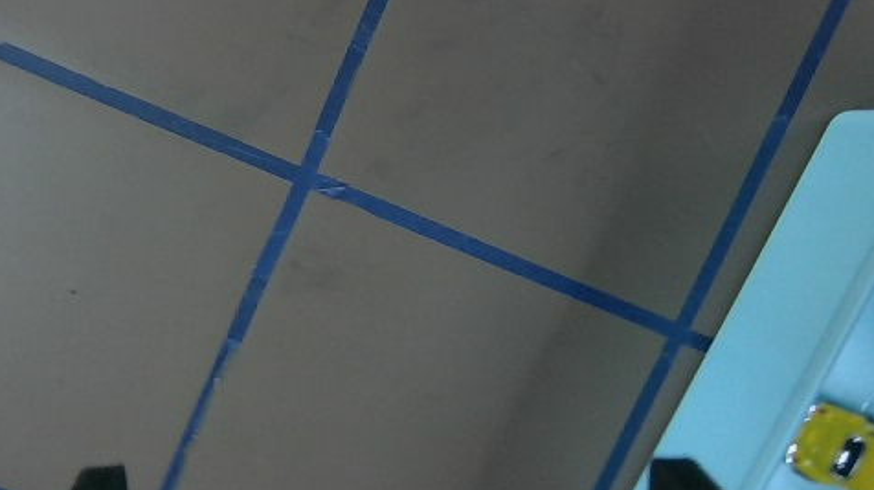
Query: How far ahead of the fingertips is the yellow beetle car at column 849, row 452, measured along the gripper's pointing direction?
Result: Estimated 12.0 inches.
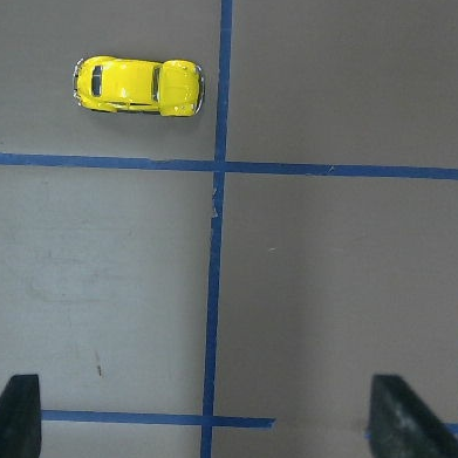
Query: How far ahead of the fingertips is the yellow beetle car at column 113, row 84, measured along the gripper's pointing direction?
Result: Estimated 11.8 inches.
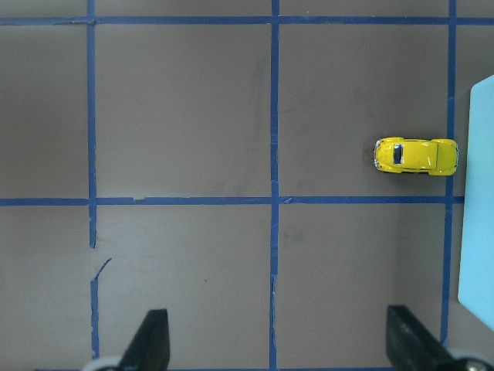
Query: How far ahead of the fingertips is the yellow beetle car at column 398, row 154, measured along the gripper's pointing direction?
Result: Estimated 11.7 inches.
